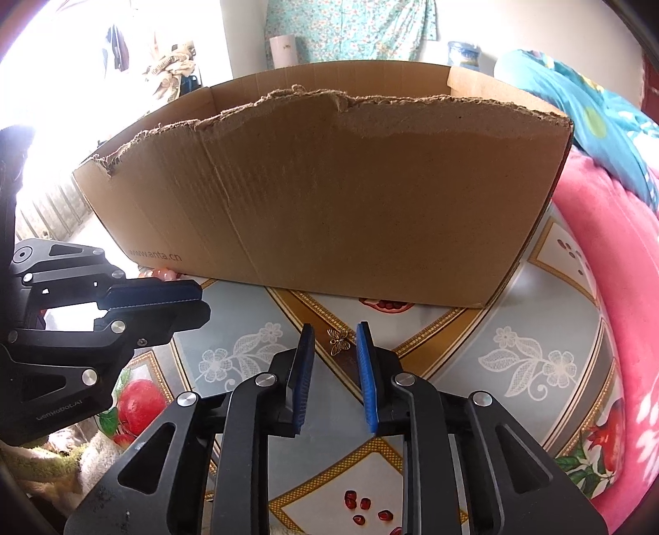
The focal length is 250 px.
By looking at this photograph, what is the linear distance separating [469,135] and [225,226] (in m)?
0.11

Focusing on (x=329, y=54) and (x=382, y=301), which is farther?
(x=329, y=54)

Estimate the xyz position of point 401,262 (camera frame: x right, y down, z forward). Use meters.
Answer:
(0.030, -0.004, 0.114)

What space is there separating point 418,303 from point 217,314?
0.404 feet

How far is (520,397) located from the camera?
0.09m

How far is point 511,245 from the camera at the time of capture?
91mm

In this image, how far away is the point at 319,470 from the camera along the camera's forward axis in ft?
0.29

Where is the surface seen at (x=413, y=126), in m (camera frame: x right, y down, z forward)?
(0.023, -0.043, 0.065)

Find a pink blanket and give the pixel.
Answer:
(618,288)

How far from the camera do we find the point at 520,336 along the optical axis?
110 mm

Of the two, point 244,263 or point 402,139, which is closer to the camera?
point 402,139

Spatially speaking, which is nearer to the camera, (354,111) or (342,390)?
(354,111)

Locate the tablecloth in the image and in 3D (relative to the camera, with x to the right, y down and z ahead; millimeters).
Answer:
(514, 329), at (100, 33, 114)

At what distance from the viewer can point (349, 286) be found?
0.451 feet

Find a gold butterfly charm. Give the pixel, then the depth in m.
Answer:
[338, 340], 0.132 m

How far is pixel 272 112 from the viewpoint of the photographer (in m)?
0.07

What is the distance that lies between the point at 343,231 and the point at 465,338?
88 mm

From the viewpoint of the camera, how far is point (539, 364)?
0.09 m

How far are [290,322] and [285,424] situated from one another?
7.8cm

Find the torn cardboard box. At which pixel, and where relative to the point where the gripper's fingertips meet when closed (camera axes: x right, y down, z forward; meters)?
[350,205], offset (0.004, -0.061, -0.035)

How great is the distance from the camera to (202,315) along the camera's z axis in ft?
0.37
